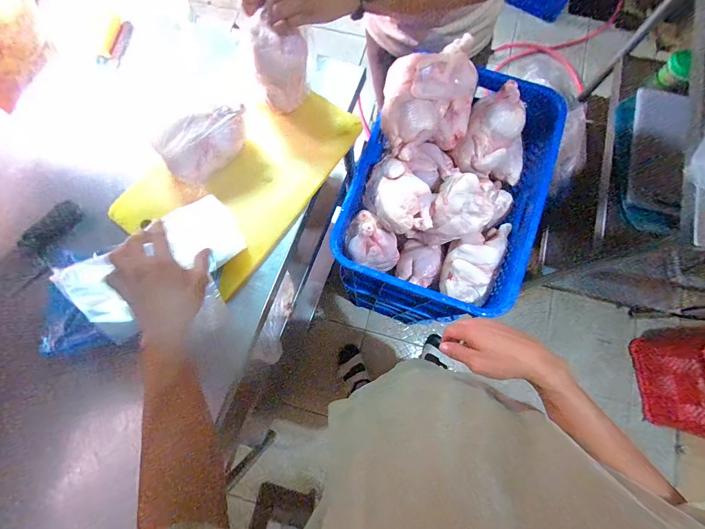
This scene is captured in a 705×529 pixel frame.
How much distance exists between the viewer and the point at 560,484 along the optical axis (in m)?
0.248

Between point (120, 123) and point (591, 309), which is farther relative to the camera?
point (591, 309)

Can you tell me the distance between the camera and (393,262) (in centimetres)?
69.3

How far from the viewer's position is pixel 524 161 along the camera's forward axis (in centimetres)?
69.9

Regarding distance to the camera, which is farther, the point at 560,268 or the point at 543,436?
the point at 560,268

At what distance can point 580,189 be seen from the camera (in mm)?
1167

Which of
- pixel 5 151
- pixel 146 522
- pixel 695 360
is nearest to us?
pixel 146 522

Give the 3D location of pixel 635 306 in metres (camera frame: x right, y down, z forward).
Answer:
(1.193, 0.175, 1.288)

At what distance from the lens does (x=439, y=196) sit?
2.038 feet

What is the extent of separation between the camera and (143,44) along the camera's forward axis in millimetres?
698

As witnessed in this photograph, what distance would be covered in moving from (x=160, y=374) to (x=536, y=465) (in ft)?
1.310

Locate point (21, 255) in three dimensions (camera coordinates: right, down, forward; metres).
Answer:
(-0.616, -0.016, 0.569)

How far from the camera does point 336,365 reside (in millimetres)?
1386

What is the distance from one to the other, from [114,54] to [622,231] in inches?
59.28

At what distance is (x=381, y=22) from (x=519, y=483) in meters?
0.960

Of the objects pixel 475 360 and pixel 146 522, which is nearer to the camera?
pixel 146 522

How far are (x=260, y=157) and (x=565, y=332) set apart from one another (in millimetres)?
1620

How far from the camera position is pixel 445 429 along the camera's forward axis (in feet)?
1.090

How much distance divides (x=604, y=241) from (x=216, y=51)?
1321 millimetres

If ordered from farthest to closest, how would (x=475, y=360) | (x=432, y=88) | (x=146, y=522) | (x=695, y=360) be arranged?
(x=695, y=360), (x=432, y=88), (x=475, y=360), (x=146, y=522)

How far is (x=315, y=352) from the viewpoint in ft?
4.490

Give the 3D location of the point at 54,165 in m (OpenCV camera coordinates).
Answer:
(-0.659, -0.219, 0.677)

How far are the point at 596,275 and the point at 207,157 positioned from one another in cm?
144.1
